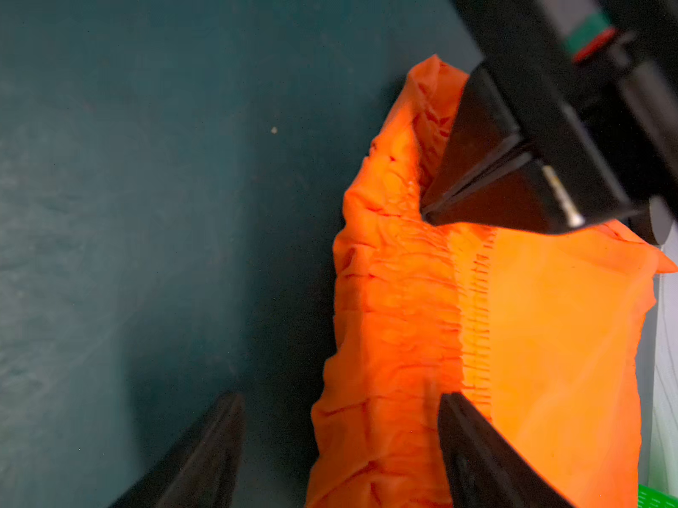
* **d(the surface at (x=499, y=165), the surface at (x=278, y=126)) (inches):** 3.4
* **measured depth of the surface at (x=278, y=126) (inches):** 4.9
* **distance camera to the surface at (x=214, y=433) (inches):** 3.1
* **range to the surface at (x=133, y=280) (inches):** 3.8
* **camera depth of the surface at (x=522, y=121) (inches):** 3.3
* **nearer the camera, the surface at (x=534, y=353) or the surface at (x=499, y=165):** surface at (x=499, y=165)
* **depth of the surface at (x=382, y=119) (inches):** 6.1
